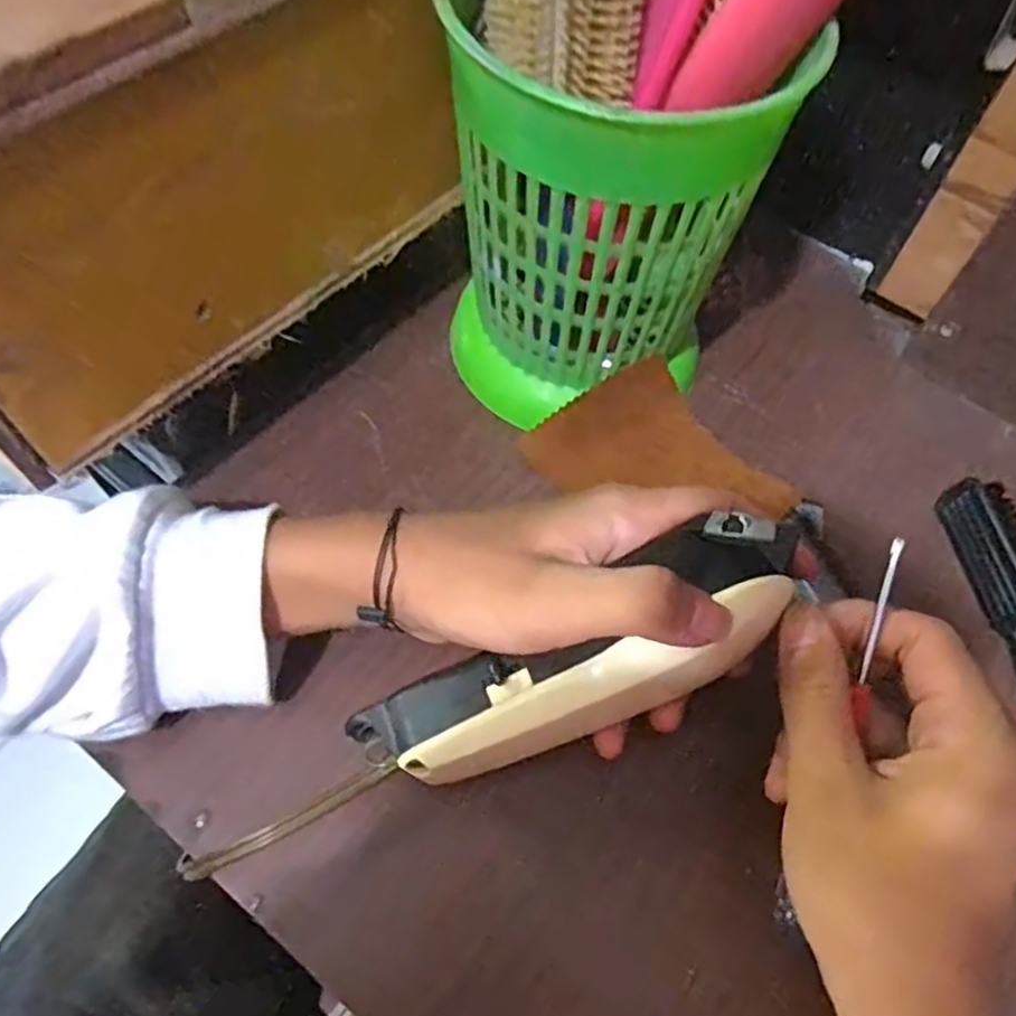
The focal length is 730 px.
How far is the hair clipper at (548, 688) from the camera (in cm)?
24.1
